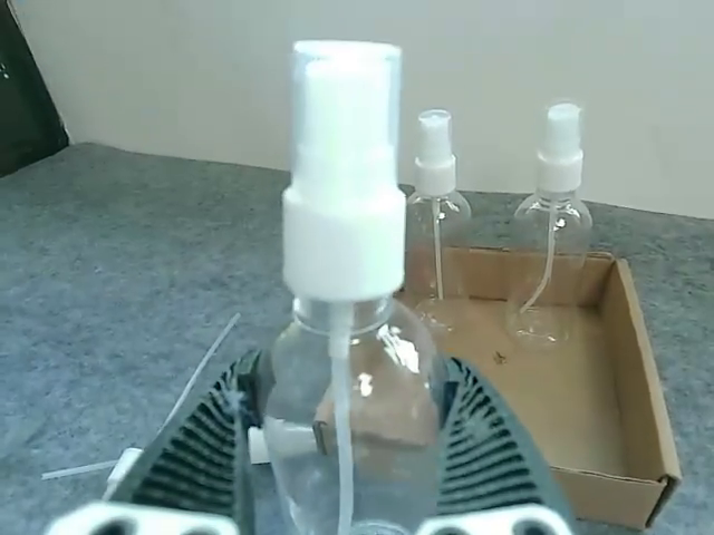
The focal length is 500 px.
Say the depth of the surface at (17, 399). 31.8 centimetres
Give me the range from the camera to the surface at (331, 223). 7.9 centimetres
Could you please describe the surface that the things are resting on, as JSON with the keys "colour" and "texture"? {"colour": "grey", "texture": "mottled, felt-like"}
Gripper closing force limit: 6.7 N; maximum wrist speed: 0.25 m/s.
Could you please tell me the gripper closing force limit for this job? The gripper closing force limit is 6.7 N.
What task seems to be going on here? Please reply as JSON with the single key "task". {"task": "assembling clear spray bottles and placing them in a cardboard box"}
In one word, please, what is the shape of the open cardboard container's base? Rectangular
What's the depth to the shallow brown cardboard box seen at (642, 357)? 24.5 centimetres
